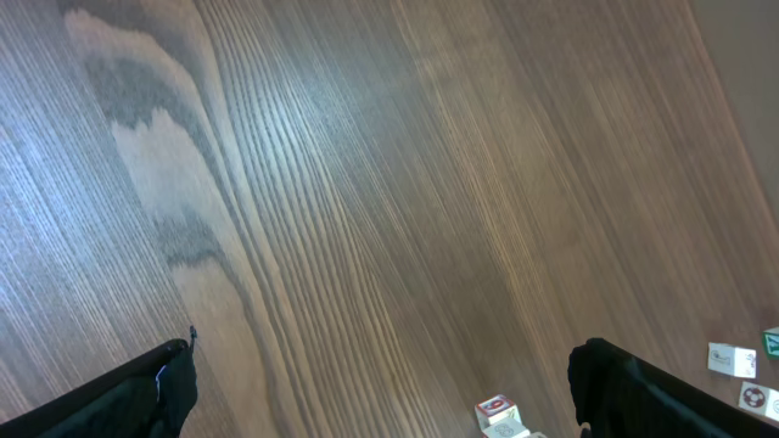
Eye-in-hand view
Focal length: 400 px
How far the fingers are from the cube at [496, 409]?

30.7 centimeters

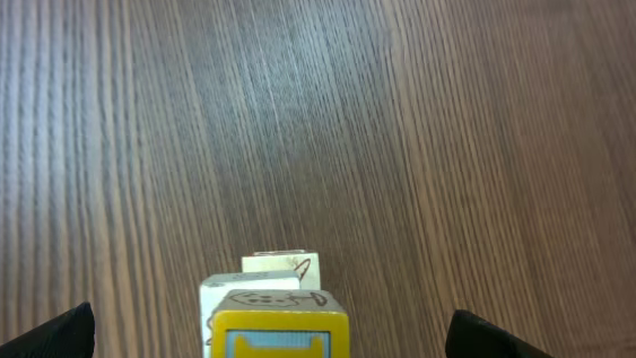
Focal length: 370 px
How far the fingers are from the cube at [280, 346]?

1.7 centimeters

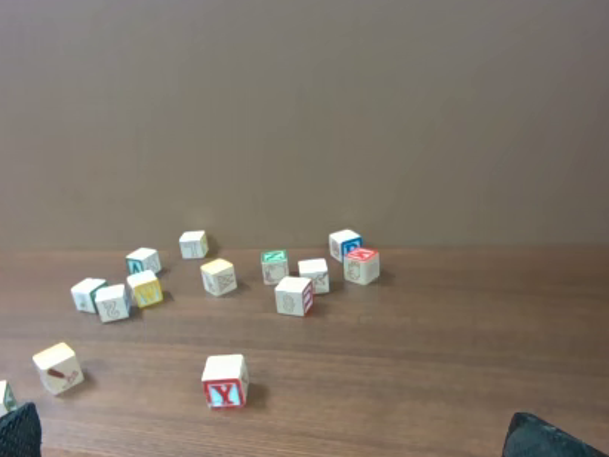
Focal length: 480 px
How far the fingers are from the cube at [225, 380]?

28.9 centimeters

